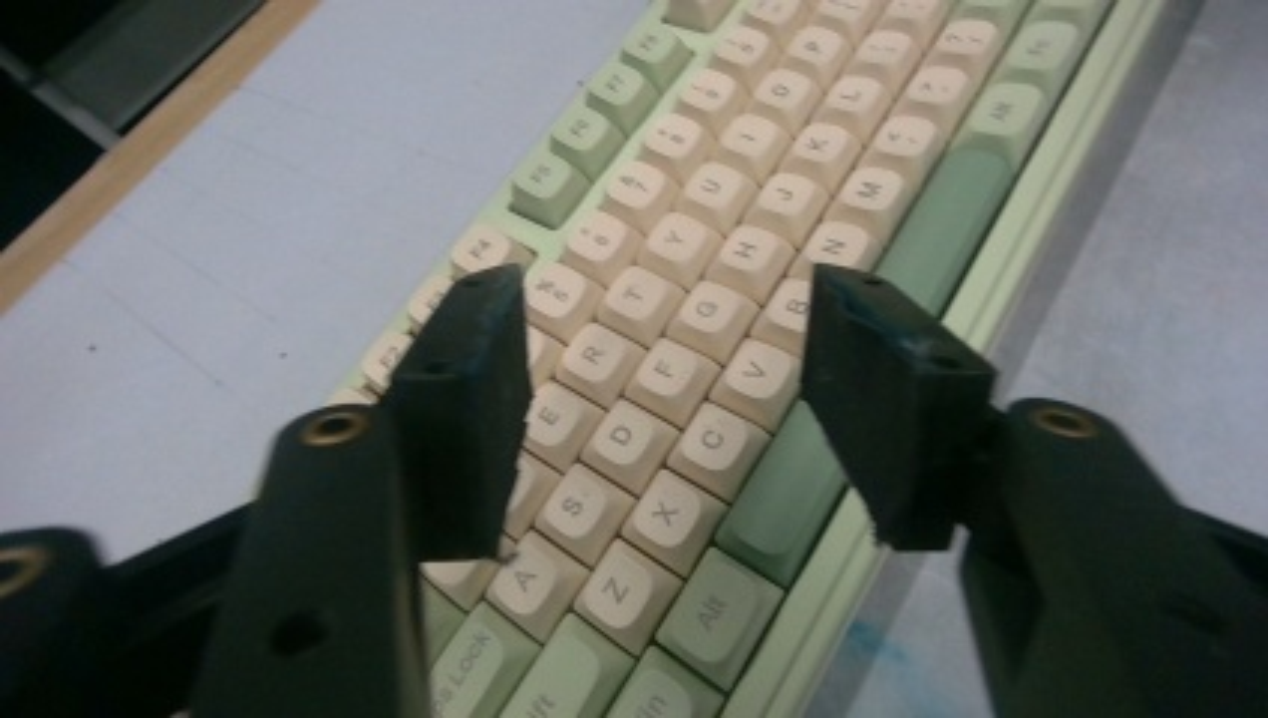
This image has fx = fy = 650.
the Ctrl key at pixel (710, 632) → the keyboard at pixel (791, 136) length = 5 inches
